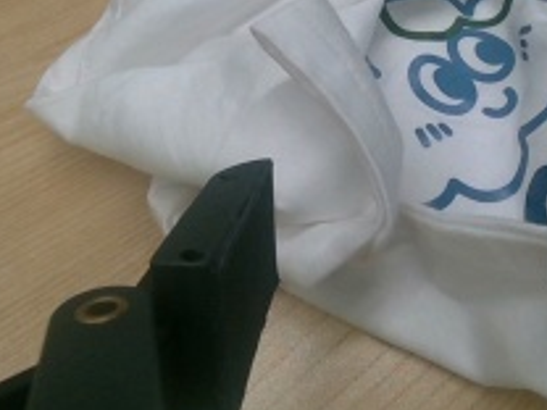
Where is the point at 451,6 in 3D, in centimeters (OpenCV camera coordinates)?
(6.2, -6.9, 18.9)

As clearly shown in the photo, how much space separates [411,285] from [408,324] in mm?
11

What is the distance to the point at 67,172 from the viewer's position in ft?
0.641

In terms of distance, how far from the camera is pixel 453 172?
16.5 centimetres

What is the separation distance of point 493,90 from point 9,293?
6.24 inches

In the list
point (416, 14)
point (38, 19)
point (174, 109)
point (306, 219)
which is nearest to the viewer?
point (306, 219)

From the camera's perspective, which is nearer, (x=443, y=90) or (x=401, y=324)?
(x=401, y=324)

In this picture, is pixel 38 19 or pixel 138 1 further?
pixel 38 19

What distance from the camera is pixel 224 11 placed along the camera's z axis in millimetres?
188

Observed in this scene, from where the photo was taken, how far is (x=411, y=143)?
17.2 cm

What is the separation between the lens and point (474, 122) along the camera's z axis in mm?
170

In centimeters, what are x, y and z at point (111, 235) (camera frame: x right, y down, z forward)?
(-4.8, 0.9, 18.3)

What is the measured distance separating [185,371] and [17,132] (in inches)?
6.02

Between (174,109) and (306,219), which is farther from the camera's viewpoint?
(174,109)

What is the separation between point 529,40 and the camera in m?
0.170

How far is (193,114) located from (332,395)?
0.086 meters

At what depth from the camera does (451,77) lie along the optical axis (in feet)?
0.585

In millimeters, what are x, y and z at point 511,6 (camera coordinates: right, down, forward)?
(81, -68, 182)

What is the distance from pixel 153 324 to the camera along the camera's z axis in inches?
2.78

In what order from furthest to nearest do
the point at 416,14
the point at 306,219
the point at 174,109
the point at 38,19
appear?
the point at 38,19 → the point at 416,14 → the point at 174,109 → the point at 306,219

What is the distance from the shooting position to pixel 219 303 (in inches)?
2.97

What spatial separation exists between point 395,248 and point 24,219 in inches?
4.54

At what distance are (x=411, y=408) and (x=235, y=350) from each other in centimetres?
8.6
